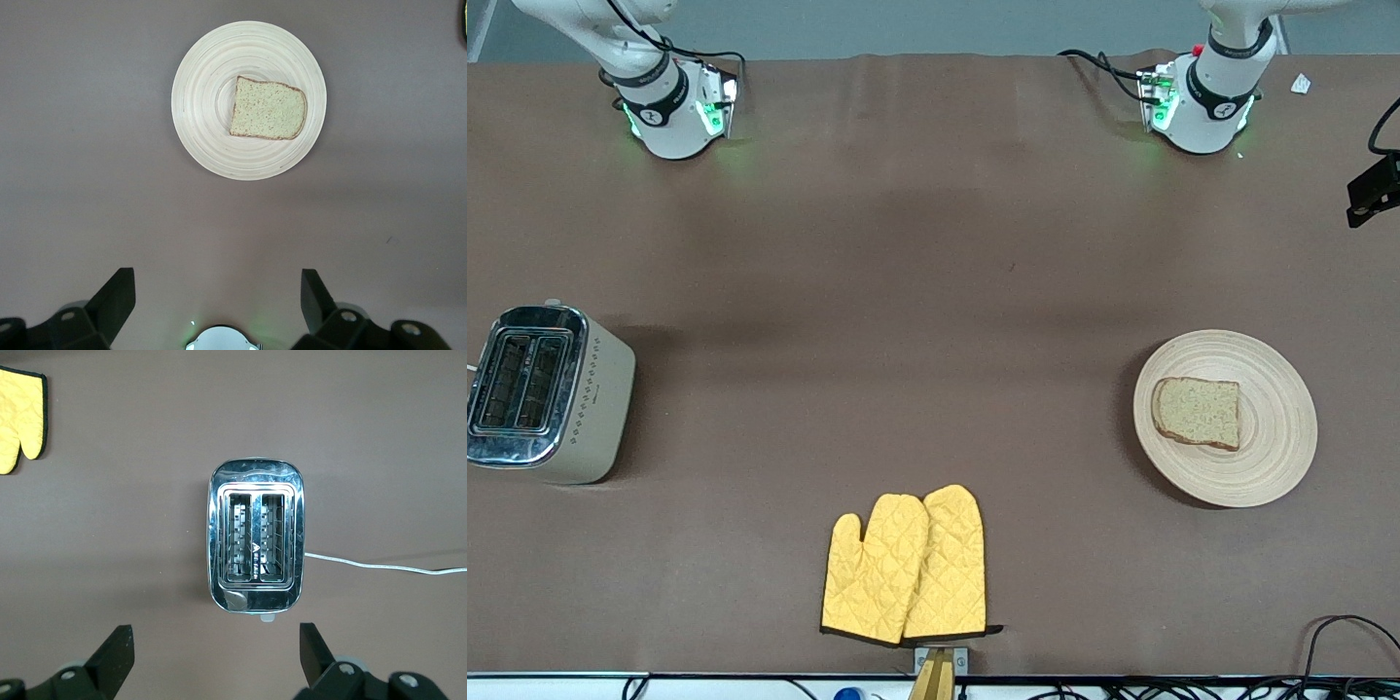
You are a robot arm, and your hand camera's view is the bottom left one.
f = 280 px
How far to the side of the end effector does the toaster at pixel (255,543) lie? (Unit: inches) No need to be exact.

2 inches right

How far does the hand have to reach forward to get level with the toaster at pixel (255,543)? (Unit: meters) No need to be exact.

0.29 meters

